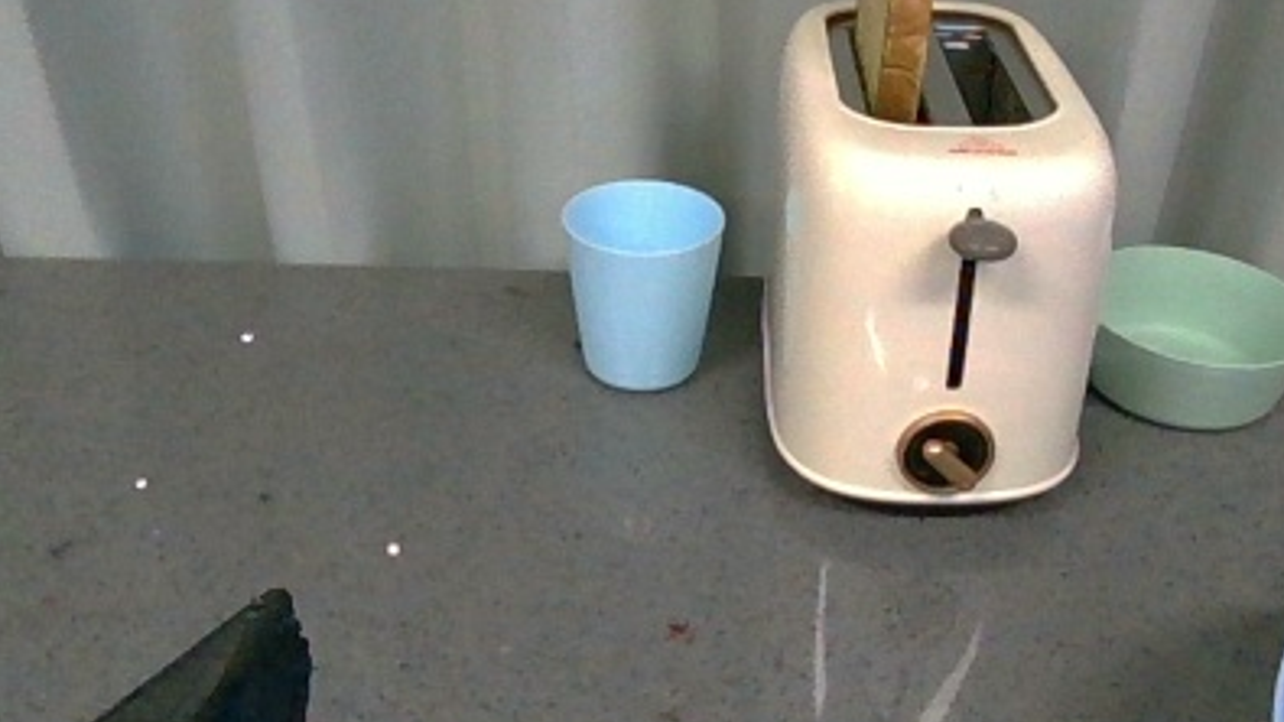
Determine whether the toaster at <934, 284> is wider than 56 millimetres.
yep

